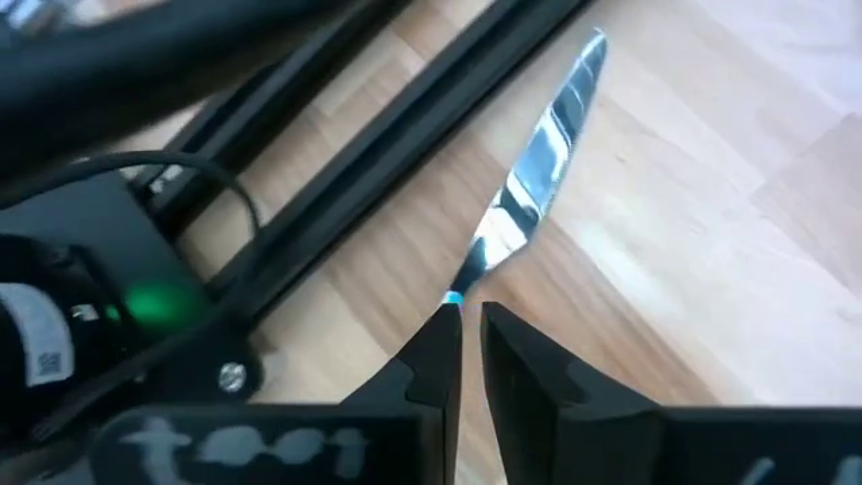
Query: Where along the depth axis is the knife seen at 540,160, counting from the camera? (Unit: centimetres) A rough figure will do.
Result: 16 cm
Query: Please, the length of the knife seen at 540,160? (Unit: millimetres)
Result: 97 mm
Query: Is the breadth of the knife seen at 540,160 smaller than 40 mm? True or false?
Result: True
